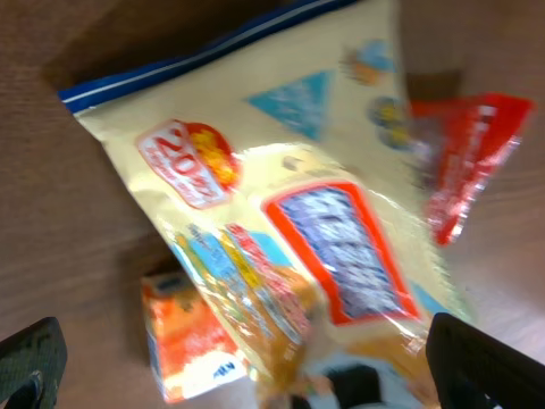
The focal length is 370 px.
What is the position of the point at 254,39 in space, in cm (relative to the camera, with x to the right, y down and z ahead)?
(-0.7, -6.5, 14.5)

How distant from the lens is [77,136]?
6.09 inches

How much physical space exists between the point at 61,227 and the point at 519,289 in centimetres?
50.1

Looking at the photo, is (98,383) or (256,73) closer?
(256,73)

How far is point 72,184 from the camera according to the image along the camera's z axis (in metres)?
0.161

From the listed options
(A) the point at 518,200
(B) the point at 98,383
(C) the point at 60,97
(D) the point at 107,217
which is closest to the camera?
(C) the point at 60,97

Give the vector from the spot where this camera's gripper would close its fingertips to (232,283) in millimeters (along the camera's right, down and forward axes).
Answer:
(-13, 5, 89)

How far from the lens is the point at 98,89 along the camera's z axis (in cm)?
13.9

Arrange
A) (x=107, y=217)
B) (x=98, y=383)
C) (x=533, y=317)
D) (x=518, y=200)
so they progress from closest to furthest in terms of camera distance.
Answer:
(x=107, y=217)
(x=98, y=383)
(x=518, y=200)
(x=533, y=317)

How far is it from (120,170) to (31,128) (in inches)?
1.56

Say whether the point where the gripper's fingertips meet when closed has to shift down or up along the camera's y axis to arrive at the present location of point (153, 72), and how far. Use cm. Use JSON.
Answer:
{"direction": "up", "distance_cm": 8.6}

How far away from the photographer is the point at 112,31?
5.73 inches

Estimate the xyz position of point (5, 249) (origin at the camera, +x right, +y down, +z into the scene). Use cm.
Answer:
(-12.0, 2.0, 15.7)

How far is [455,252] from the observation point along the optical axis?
34.9 cm

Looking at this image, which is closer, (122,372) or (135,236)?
(135,236)

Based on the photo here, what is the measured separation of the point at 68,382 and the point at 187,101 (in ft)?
0.571

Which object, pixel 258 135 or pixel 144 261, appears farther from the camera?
pixel 144 261

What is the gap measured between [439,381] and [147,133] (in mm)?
127

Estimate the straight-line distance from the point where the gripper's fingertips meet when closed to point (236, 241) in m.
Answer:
0.081

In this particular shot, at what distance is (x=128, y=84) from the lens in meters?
0.140

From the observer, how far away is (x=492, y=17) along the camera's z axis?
0.249 m

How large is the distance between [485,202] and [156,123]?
306 mm

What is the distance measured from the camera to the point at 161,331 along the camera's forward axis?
0.187 meters

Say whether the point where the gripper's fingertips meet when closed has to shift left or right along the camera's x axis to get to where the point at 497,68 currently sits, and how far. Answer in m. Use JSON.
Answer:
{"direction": "right", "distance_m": 0.168}

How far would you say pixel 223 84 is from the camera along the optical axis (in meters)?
0.144

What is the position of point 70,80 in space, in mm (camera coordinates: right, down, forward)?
(-82, -51, 145)

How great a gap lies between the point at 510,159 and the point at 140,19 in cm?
31.8
